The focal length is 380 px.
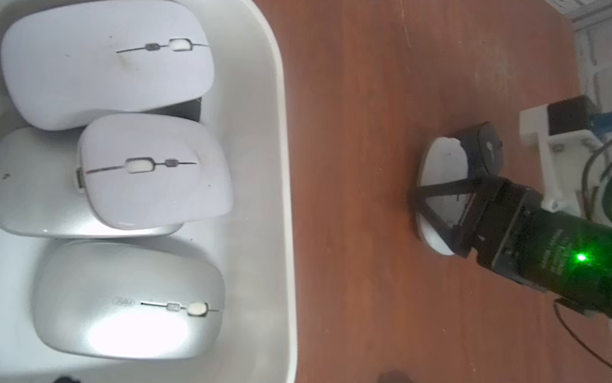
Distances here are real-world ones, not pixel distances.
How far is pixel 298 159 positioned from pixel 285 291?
12.9 cm

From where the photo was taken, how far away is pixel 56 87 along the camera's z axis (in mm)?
160

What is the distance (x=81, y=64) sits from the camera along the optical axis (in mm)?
165

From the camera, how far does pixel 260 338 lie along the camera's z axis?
0.227 meters

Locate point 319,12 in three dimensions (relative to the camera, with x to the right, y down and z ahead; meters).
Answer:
(0.010, -0.157, 0.354)

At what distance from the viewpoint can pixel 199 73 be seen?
0.686 ft

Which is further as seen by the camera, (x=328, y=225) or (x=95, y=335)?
(x=328, y=225)

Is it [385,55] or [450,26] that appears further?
[450,26]

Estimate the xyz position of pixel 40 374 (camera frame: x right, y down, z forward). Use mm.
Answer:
(-141, 91, 181)

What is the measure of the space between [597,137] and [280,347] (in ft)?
1.046

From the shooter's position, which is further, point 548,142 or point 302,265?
point 548,142

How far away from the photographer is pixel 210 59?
21.8 cm

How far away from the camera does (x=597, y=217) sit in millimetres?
355

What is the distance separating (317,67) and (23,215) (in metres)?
0.260

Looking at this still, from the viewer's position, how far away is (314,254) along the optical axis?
320 mm

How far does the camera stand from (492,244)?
34.9 cm

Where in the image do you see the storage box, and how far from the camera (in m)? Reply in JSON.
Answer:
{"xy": [279, 151], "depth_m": 0.222}

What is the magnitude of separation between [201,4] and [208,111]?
66 millimetres
